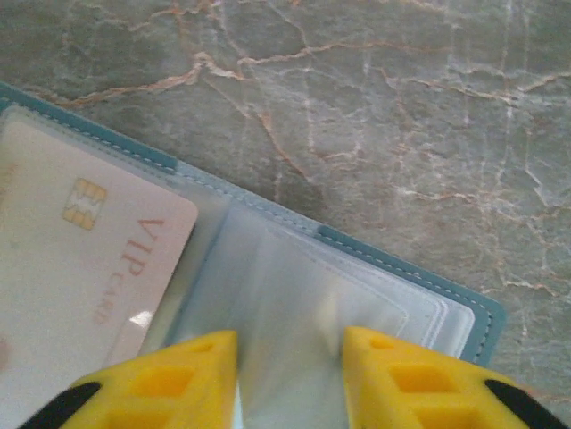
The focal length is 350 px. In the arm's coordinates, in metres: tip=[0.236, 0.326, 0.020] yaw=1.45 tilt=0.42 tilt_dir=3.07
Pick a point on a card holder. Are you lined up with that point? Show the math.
Card holder: pixel (266, 273)
Where the gripper would land: (290, 343)
Error right in the picture ~ -0.006 m
Error up in the picture ~ 0.019 m
Picture right, in the arm's axes = (cos(yaw), sin(yaw)) = (cos(1.45), sin(1.45)) = (0.121, 0.993)
Picture up, in the arm's axes = (-sin(yaw), cos(yaw)) = (-0.993, 0.121)
Move = error right * picture right + error up * picture up = -0.006 * (0.121, 0.993) + 0.019 * (-0.993, 0.121) = (-0.020, -0.004) m
Target = tip + move = (0.236, 0.326) + (-0.020, -0.004) = (0.216, 0.322) m
Length of the move = sqrt((-0.020)**2 + (-0.004)**2) = 0.02040 m
Lined up (within 0.02 m)? 0.02040 >= 0.02, so no
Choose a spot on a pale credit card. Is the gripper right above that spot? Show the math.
Pale credit card: pixel (94, 236)
Where the gripper would land: (290, 343)
Error right in the picture ~ -0.050 m
Error up in the picture ~ 0.029 m
Picture right, in the arm's axes = (cos(yaw), sin(yaw)) = (cos(1.45), sin(1.45)) = (0.121, 0.993)
Picture up, in the arm's axes = (-sin(yaw), cos(yaw)) = (-0.993, 0.121)
Move = error right * picture right + error up * picture up = -0.050 * (0.121, 0.993) + 0.029 * (-0.993, 0.121) = (-0.035, -0.046) m
Target = tip + move = (0.236, 0.326) + (-0.035, -0.046) = (0.201, 0.280) m
Length of the move = sqrt((-0.035)**2 + (-0.046)**2) = 0.058 m
Lined up (within 0.02 m)? 0.058 >= 0.02, so no
